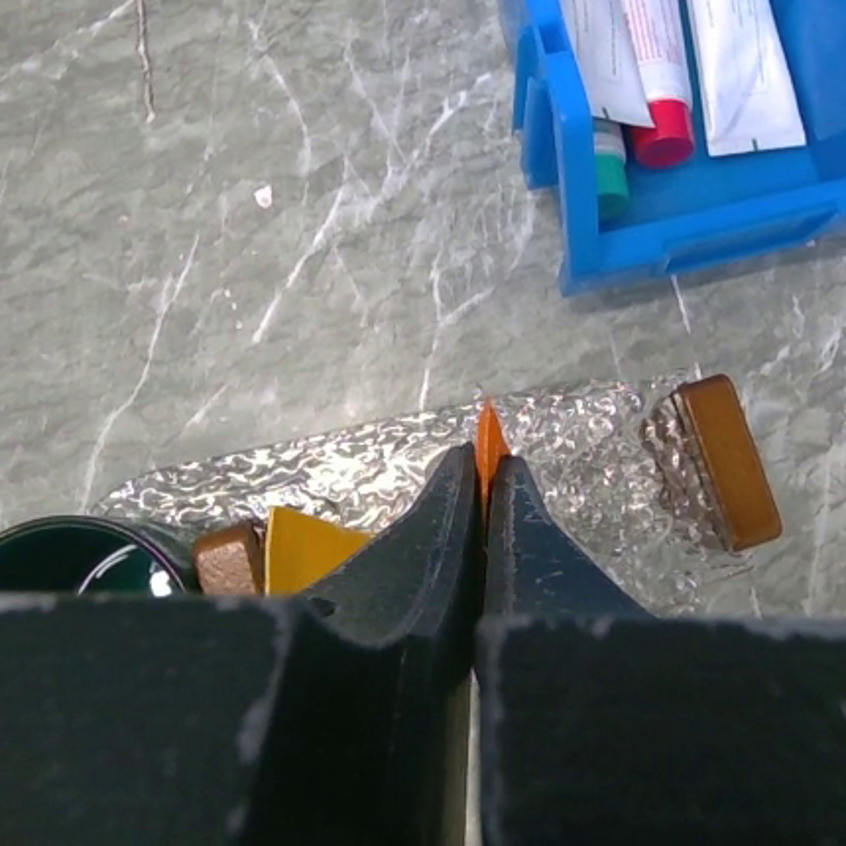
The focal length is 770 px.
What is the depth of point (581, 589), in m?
0.082
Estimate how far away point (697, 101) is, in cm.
36.8
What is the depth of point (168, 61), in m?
0.366
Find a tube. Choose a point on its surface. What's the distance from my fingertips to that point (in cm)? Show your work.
Where the fingertips would meet: pixel (494, 470), depth ~ 14.9 cm
Tube: pixel (744, 73), depth ~ 36.1 cm
Ahead = object depth - fingertip depth = 36.1 - 14.9 = 21.2 cm
Right of the fingertips ~ 10.9 cm
Down from the fingertips ~ -16.1 cm
Distance = sqrt(ahead**2 + right**2 + down**2) = sqrt(21.2**2 + 10.9**2 + (-16.1)**2) = 28.8 cm
